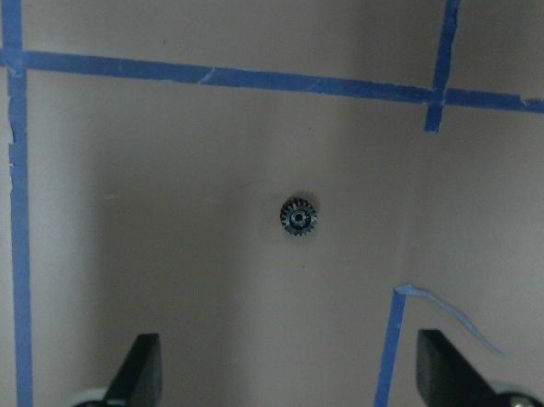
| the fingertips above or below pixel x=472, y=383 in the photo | above |
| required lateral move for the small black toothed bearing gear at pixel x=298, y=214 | right |
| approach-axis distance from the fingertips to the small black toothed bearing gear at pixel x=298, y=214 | 10.7 cm |
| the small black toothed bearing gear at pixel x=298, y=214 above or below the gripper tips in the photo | above |
